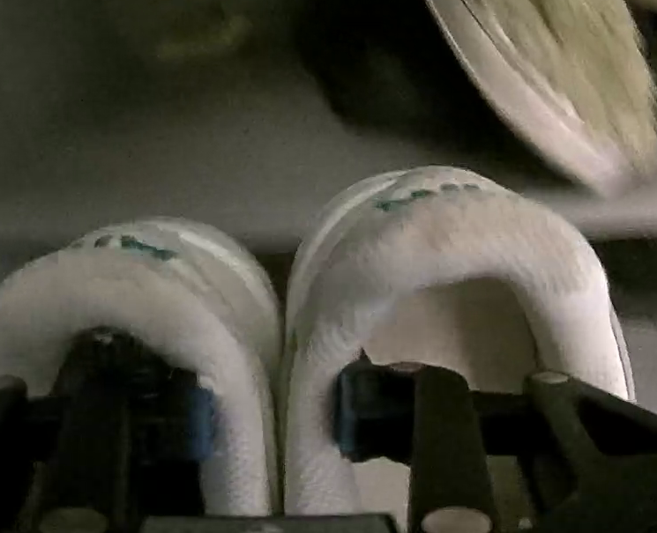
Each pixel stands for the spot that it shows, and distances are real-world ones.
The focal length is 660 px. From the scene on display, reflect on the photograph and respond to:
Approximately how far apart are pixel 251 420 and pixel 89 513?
0.05 meters

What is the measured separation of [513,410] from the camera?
91 mm

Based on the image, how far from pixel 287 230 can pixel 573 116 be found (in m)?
0.15

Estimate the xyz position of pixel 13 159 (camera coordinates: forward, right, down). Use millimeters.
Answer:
(338, -177, -59)

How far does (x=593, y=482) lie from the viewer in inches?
2.64

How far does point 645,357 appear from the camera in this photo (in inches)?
19.88

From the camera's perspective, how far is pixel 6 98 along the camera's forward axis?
1.069 ft

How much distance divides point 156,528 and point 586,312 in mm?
85

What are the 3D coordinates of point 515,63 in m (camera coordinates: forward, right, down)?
(0.272, 0.084, -0.088)

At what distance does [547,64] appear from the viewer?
274 mm

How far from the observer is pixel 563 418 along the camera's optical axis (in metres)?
0.08

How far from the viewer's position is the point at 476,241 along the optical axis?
10.9 centimetres

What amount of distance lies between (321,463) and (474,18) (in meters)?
0.22

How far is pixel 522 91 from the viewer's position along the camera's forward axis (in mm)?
275

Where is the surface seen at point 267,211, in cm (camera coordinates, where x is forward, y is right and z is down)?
(34.2, -3.2, -2.9)

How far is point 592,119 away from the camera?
0.28 m
